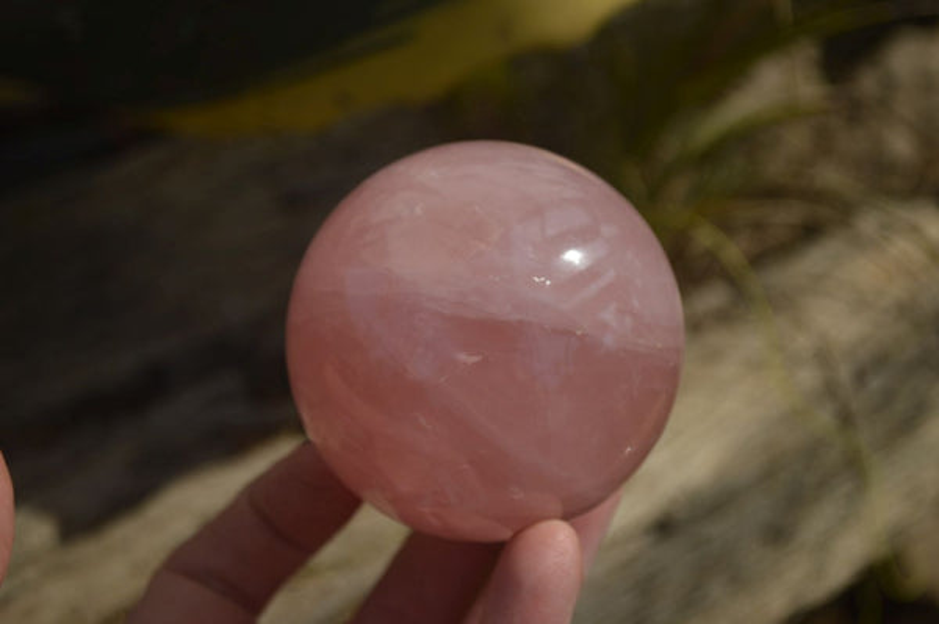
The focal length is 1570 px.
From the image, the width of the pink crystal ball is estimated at 0.065 meters.
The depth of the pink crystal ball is 0.252 meters.
